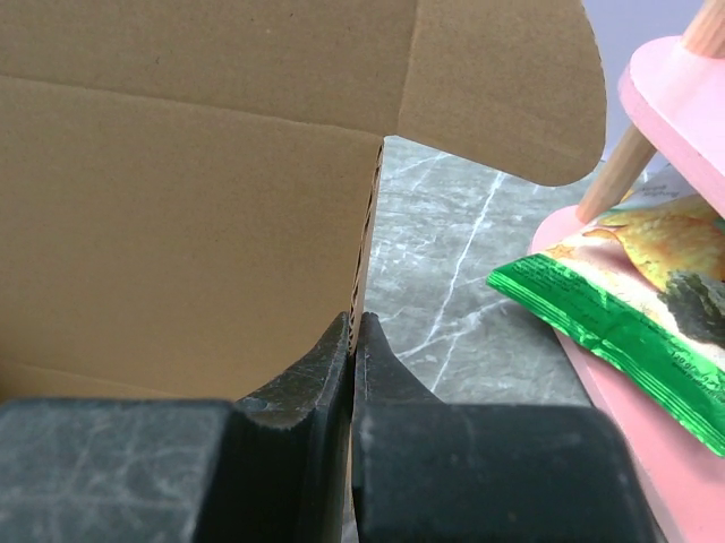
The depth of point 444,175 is 0.49m.
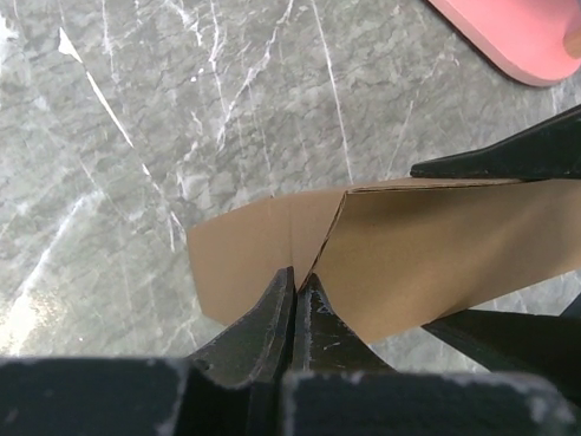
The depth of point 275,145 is 0.38m.
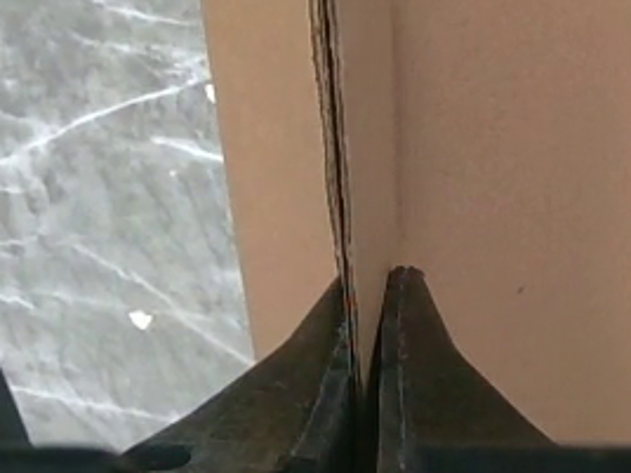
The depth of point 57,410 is 0.44m.
